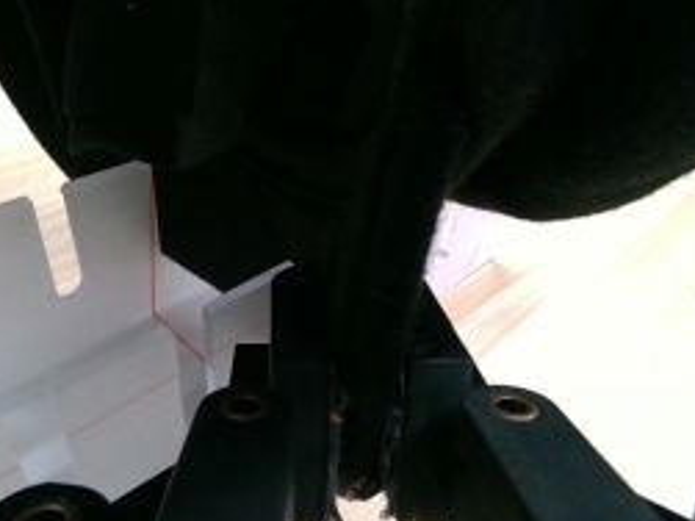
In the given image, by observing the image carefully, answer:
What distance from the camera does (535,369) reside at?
23.9cm

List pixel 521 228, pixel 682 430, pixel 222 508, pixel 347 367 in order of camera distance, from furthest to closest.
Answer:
1. pixel 521 228
2. pixel 682 430
3. pixel 347 367
4. pixel 222 508

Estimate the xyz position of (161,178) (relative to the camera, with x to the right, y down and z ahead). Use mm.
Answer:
(-57, -25, 181)

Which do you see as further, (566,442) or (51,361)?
(51,361)

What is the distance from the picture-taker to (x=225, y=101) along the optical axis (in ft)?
0.31

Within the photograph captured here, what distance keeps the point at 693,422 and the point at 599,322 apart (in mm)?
54

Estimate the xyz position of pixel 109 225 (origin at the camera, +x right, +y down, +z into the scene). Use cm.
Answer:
(-7.4, -1.1, 18.0)

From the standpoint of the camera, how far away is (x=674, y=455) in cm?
21.6

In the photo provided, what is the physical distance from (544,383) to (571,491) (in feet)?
0.60

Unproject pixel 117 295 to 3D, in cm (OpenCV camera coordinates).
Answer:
(-7.7, 1.2, 19.5)

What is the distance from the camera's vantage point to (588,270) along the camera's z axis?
0.30 meters

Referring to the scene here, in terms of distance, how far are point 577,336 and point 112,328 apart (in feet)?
0.61

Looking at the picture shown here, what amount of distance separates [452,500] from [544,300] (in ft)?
0.69

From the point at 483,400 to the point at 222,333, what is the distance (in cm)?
7.2

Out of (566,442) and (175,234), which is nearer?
(566,442)

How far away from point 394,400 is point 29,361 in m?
0.14

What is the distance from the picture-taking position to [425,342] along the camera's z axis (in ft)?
0.27

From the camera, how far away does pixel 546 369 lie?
240 mm

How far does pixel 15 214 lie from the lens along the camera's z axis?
155mm

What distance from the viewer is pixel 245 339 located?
0.14m

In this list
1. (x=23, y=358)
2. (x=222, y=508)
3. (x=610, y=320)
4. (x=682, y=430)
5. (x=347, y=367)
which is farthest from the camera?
(x=610, y=320)

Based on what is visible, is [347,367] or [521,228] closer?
[347,367]

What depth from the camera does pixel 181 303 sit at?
0.722 ft
